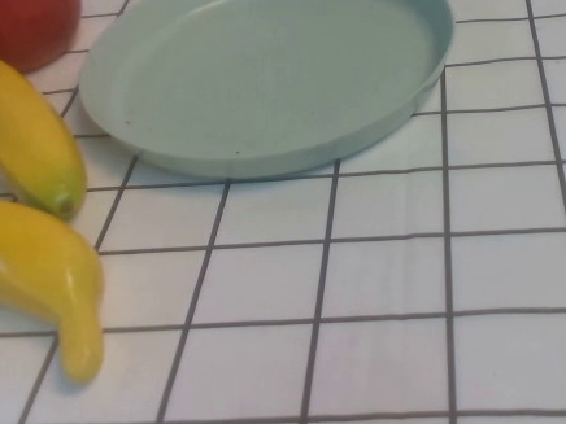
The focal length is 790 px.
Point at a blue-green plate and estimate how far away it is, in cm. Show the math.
Pixel: (265, 55)
Edges: (80, 86), (449, 47)
Apparent span = √((449 - 80)² + (86 - 47)²) = 371 px
Actual span ≈ 17.6 cm
Depth = focal length × actual span / apparent span = 790 × 17.6 / 371 = 37.5 cm
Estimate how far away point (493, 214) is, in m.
0.30
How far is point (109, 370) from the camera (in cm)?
27.3
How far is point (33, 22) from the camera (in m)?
0.40
